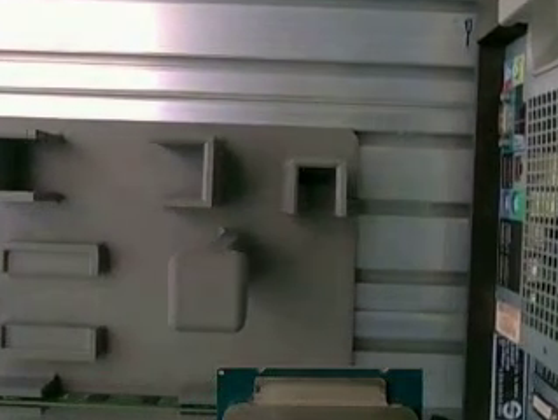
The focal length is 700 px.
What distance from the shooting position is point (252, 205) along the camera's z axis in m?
0.399

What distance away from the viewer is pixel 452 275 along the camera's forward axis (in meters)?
0.407

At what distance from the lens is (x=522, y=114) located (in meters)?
0.354

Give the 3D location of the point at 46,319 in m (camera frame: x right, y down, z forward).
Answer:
(-0.133, 0.062, 0.399)

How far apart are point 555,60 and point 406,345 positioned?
0.600 ft

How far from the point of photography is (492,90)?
38.2 centimetres

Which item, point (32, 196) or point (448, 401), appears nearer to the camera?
point (32, 196)

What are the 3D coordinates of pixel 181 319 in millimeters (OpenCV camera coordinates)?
(-36, 40, 260)

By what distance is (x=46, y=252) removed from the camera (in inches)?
15.39

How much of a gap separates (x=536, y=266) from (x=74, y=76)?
0.274 m

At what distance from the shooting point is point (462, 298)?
0.406 metres

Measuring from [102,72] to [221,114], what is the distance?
0.244 ft

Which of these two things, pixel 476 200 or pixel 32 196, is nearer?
pixel 32 196

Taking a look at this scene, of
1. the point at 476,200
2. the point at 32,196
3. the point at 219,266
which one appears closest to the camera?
the point at 219,266

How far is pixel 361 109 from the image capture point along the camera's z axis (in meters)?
0.403

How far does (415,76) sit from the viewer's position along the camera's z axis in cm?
40.2

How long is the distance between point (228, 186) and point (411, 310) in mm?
129

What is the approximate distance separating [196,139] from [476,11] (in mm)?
182

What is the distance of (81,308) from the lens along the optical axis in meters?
0.400

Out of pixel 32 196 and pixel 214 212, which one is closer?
pixel 32 196

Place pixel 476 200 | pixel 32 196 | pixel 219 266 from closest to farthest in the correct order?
pixel 219 266 → pixel 32 196 → pixel 476 200

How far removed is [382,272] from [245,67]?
0.143 meters

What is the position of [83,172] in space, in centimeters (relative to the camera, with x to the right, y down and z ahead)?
(-11.3, -2.2, 39.9)
